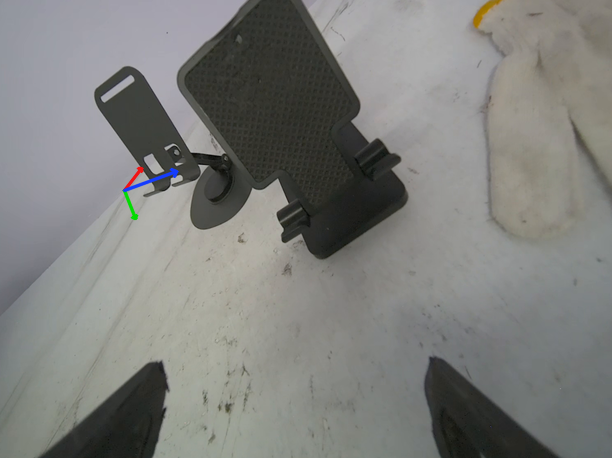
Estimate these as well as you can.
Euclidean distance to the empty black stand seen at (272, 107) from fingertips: 0.11 m
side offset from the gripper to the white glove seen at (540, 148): Right 0.12 m
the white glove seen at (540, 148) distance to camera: 0.14 m
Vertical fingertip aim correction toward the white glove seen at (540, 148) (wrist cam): Up
